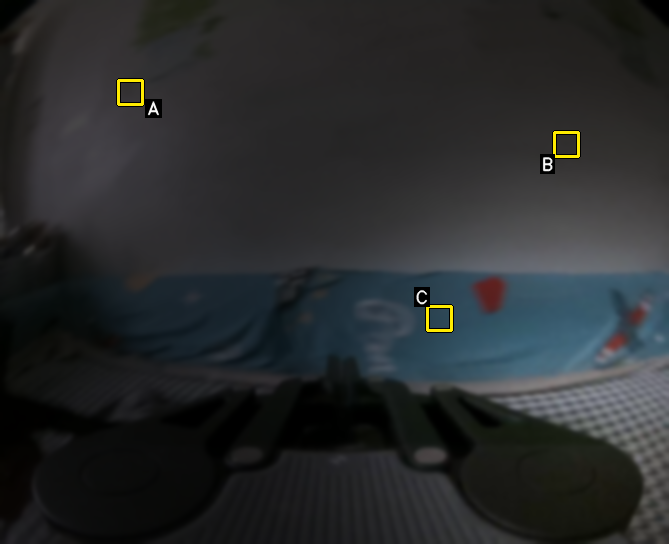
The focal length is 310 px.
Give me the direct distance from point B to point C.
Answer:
44.5 centimetres.
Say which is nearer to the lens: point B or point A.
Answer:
Point B.
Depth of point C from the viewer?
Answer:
45.9 centimetres.
